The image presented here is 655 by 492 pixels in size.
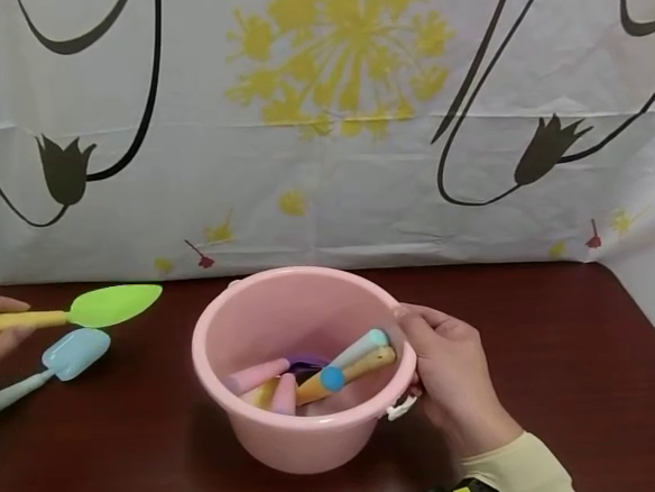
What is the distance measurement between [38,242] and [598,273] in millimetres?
847

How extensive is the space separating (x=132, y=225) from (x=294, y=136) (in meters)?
0.262

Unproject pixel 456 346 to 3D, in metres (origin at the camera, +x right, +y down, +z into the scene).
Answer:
(0.117, 0.102, 0.489)

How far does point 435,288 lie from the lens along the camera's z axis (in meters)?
0.905

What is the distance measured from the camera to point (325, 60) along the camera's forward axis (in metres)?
0.591

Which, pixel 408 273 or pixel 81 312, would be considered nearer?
pixel 81 312

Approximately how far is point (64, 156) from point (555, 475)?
2.029 ft

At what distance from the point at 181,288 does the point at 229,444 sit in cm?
29.5

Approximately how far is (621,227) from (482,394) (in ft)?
1.585

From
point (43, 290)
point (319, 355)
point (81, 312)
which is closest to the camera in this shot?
point (81, 312)

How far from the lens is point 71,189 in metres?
0.659

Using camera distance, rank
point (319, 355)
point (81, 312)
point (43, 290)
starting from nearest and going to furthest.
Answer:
point (81, 312) → point (319, 355) → point (43, 290)

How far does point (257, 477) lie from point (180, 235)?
0.367 meters

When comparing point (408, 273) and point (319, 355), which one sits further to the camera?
point (408, 273)

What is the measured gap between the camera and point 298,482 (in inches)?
22.16

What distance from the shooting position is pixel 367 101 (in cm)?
63.2

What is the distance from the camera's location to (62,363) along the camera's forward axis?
26.20 inches

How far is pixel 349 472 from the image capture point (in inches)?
22.70

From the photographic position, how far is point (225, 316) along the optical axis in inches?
21.71

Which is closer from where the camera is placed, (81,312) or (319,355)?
(81,312)

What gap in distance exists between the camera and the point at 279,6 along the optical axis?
1.793 ft

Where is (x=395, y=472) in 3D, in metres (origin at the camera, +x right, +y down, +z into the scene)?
(0.075, 0.279, 0.582)

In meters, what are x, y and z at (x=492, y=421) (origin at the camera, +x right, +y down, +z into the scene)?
(0.138, 0.164, 0.448)
